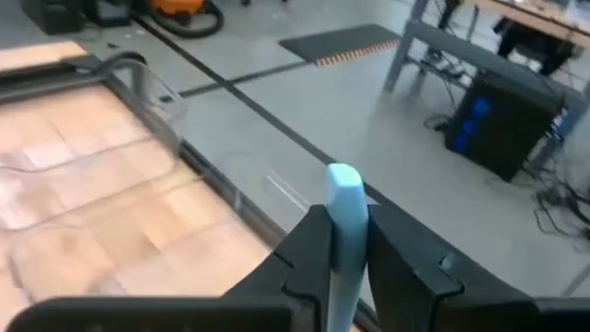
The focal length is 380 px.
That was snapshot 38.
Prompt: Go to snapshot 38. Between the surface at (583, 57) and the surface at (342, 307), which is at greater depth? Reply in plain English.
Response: Depth comparison of the surface at (583, 57) and the surface at (342, 307): the farther is the surface at (583, 57).

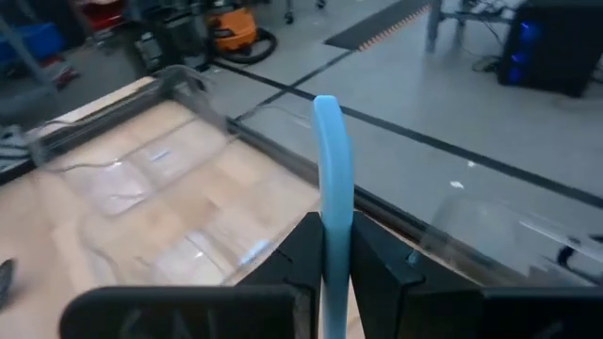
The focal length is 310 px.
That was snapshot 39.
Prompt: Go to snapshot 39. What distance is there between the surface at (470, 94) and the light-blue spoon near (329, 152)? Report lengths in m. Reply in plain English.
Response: The surface at (470, 94) and the light-blue spoon near (329, 152) are 2.18 m apart.

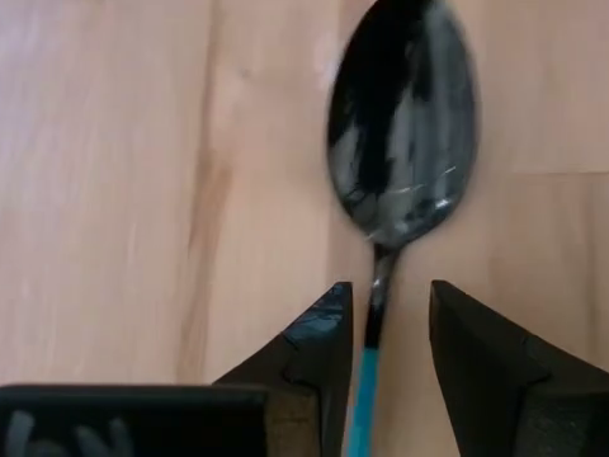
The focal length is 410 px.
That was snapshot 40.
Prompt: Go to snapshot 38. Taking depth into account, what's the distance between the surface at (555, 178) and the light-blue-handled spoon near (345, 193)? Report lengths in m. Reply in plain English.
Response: A straight line from the surface at (555, 178) to the light-blue-handled spoon near (345, 193) would be 2.63 m long.

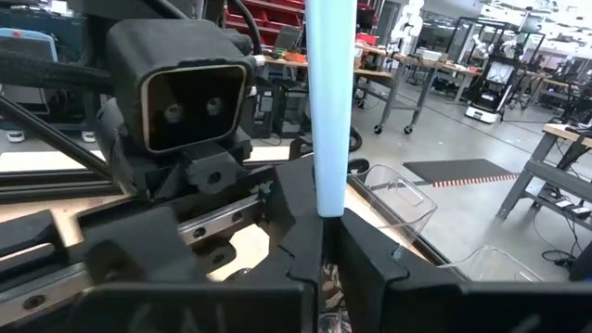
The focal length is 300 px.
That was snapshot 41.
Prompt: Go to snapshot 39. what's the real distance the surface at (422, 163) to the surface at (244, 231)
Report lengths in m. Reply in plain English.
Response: The direct distance between the surface at (422, 163) and the surface at (244, 231) works out to 1.38 m.

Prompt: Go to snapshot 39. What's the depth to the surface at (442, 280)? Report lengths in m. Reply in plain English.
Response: The surface at (442, 280) sits 0.06 m from the camera.

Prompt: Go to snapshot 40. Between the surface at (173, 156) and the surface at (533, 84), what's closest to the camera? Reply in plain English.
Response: Checking the surface at (173, 156) against the surface at (533, 84), the one with less depth is the surface at (533, 84).

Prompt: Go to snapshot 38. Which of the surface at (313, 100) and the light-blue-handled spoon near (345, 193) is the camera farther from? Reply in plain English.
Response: Of the two, the surface at (313, 100) and the light-blue-handled spoon near (345, 193), the farther is the surface at (313, 100).

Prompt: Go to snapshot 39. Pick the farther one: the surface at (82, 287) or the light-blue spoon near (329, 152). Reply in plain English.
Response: Of the surface at (82, 287) and the light-blue spoon near (329, 152), the one with the larger depth is the surface at (82, 287).

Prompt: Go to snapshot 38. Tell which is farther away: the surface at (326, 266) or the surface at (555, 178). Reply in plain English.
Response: Between the surface at (326, 266) and the surface at (555, 178), the object deeper in the scene is the surface at (555, 178).

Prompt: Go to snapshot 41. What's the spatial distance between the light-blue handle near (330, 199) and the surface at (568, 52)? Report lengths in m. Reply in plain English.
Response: The surface at (568, 52) lies at a distance from the light-blue handle near (330, 199) of about 6.70 m.

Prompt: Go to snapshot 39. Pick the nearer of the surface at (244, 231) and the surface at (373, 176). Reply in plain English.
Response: Between the surface at (244, 231) and the surface at (373, 176), the one closer to the camera is the surface at (244, 231).

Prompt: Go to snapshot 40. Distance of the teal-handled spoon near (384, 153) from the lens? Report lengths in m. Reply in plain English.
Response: From where the picture was taken, the teal-handled spoon near (384, 153) is about 0.11 m away.

